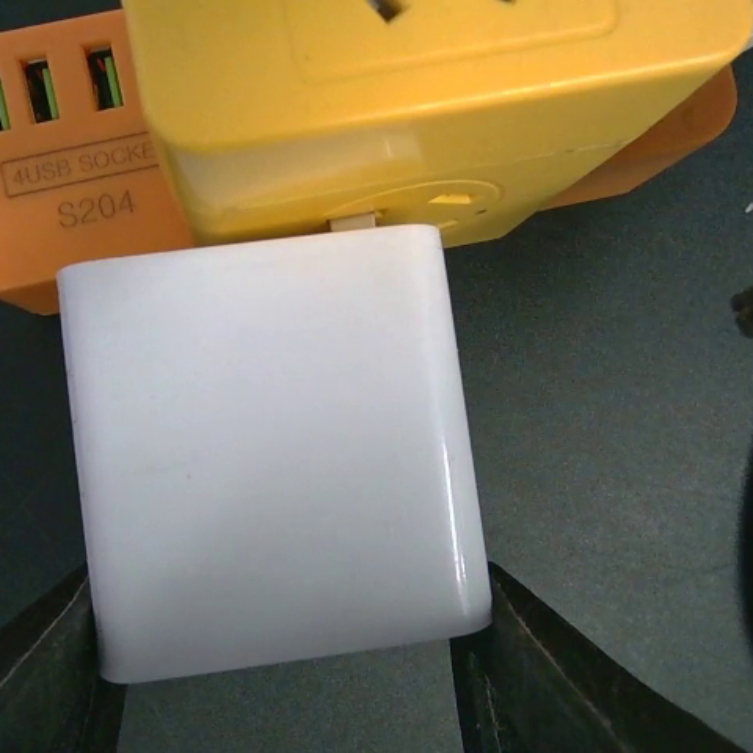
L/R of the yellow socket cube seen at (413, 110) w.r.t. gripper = Right.
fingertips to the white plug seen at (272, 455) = 34 mm.
